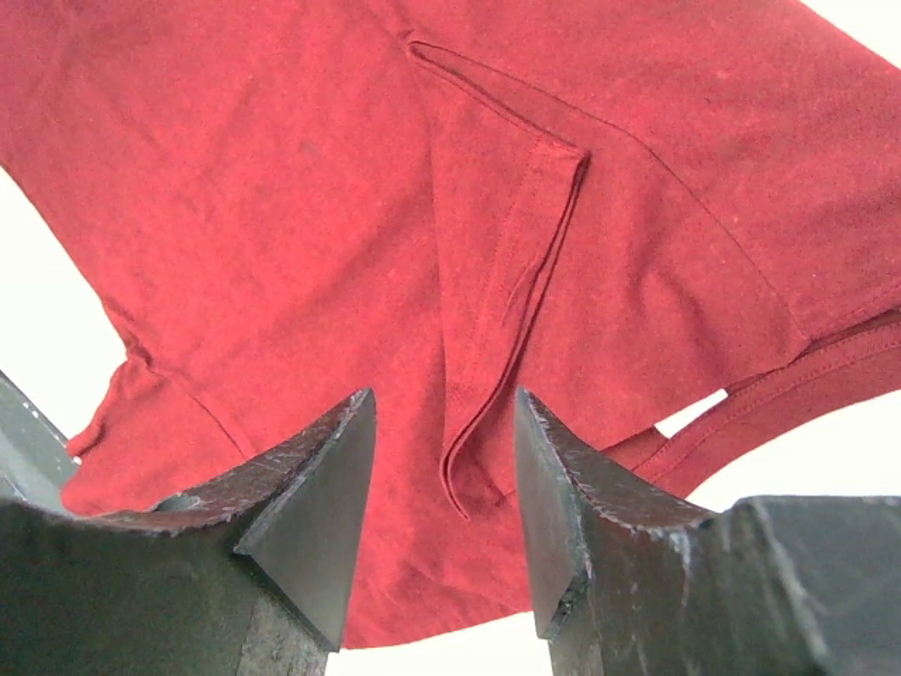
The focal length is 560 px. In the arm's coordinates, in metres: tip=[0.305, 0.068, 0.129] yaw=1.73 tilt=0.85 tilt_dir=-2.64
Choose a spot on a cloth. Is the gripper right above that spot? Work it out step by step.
Cloth: pixel (611, 207)
Where the gripper would land: (543, 355)
Offset right in the image ~ 0.029 m
Offset up in the image ~ 0.066 m
Image right, in the arm's axes = (cos(yaw), sin(yaw)) = (cos(1.73), sin(1.73)) = (-0.159, 0.987)
Image up, in the arm's axes = (-sin(yaw), cos(yaw)) = (-0.987, -0.159)
Move = offset right * image right + offset up * image up = 0.029 * (-0.159, 0.987) + 0.066 * (-0.987, -0.159) = (-0.070, 0.018) m
Goal = tip + move = (0.305, 0.068) + (-0.070, 0.018) = (0.235, 0.086) m
Distance to move = sqrt((-0.070)**2 + 0.018**2) = 0.072 m
Lined up (within 0.02 m)? 0.072 >= 0.02, so no
